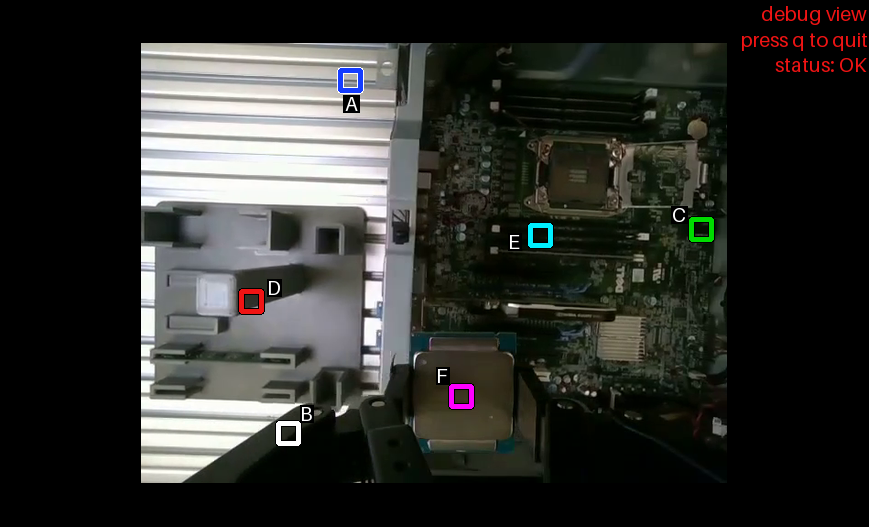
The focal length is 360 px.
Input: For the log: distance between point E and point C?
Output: Approx. 16.5 centimeters.
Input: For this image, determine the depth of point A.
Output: Approx. 37.2 centimeters.
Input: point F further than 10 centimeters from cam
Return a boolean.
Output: True
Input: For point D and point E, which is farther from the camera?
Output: Point E.
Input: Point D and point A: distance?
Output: Approx. 24.8 centimeters.
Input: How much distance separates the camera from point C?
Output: Approx. 36.1 centimeters.
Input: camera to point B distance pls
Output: Approx. 9.0 centimeters.
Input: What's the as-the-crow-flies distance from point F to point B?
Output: Approx. 8.2 centimeters.
